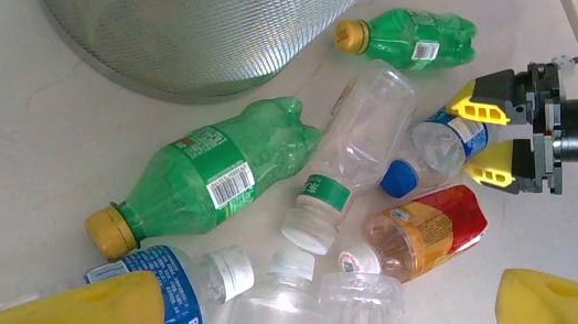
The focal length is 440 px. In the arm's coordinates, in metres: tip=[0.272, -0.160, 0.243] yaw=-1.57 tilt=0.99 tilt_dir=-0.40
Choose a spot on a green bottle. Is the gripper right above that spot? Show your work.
Green bottle: at (206, 175)
Going straight down, the gripper lands at: (145, 315)
Gap right in the image ≈ 0.013 m
Gap up in the image ≈ 0.076 m
Image right, in the arm's axes = (cos(yaw), sin(yaw)) = (cos(-1.57), sin(-1.57)) = (0.001, -1.000)
Image up, in the arm's axes = (-sin(yaw), cos(yaw)) = (1.000, 0.001)
Move = gap right × image right + gap up × image up = 0.013 × (0.001, -1.000) + 0.076 × (1.000, 0.001) = (0.076, -0.013) m
New position = tip + move = (0.272, -0.160) + (0.076, -0.013) = (0.348, -0.173) m
Length of the move = √(0.076² + (-0.013)²) = 0.077 m
Lined up (within 0.02 m)? 0.077 ≥ 0.02, so no
